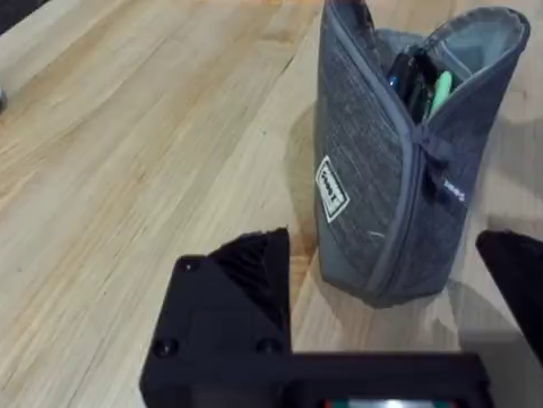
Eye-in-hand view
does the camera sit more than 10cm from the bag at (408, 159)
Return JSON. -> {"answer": true}
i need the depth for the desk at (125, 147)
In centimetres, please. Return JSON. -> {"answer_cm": 34.2}
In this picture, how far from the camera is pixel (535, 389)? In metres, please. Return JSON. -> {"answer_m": 0.208}
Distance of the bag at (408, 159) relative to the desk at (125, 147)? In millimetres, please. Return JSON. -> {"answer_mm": 237}
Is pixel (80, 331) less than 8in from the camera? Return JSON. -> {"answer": false}
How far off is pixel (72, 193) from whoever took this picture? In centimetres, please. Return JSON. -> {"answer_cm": 31.6}
